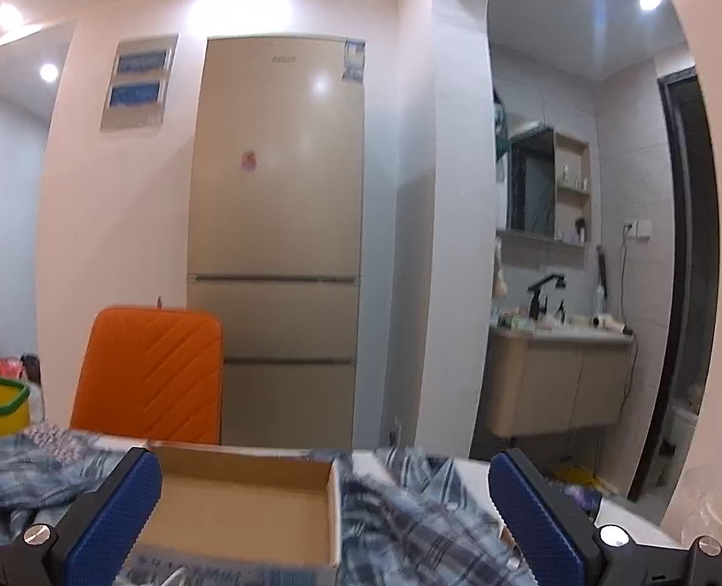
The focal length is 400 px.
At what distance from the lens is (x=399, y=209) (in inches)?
65.70

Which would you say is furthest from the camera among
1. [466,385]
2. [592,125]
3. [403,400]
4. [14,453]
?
[592,125]

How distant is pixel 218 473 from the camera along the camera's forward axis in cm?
41.8

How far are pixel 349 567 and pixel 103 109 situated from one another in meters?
1.985

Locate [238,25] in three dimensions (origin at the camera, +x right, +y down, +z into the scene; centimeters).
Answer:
(-54.1, -130.7, 151.7)

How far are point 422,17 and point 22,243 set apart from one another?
3.358 meters

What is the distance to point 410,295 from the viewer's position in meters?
1.501

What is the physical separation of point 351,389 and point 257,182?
2.263ft

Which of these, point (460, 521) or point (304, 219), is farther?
point (304, 219)

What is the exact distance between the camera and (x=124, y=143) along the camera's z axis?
4.789 ft

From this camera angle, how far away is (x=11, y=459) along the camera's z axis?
0.305 m

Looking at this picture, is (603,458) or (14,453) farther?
(603,458)

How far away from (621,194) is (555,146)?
451 millimetres

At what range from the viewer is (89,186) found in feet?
4.719

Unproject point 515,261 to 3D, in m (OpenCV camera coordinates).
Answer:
(0.757, -0.168, 1.834)

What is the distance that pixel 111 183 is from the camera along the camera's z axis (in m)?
1.461

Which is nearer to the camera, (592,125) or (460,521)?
(460,521)

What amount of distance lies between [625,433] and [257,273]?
1.886m

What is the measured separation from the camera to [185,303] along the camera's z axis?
61.60 inches

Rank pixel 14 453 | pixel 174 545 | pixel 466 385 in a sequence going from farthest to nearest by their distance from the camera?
pixel 466 385 → pixel 14 453 → pixel 174 545

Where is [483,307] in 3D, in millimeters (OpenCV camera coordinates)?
(431, 45, 1349)

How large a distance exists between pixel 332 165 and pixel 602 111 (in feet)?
5.997

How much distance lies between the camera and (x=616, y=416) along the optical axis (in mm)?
1532
